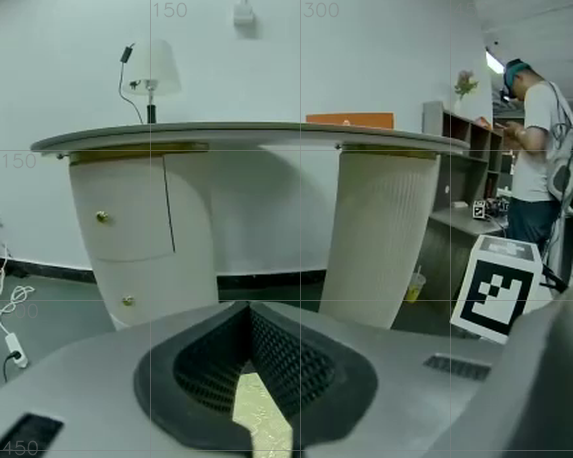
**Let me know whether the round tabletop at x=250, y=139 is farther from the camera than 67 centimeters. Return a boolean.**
false

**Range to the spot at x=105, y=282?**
approximately 36.9 centimeters

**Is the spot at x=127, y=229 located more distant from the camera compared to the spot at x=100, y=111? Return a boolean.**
false

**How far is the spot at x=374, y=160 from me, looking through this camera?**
approximately 46.1 centimeters

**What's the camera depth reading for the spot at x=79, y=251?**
approximately 74.2 centimeters

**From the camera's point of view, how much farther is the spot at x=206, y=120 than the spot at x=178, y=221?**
approximately 30.8 centimeters

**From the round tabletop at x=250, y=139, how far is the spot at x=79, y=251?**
approximately 117.2 centimeters

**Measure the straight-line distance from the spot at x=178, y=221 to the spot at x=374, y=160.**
approximately 48.5 centimeters

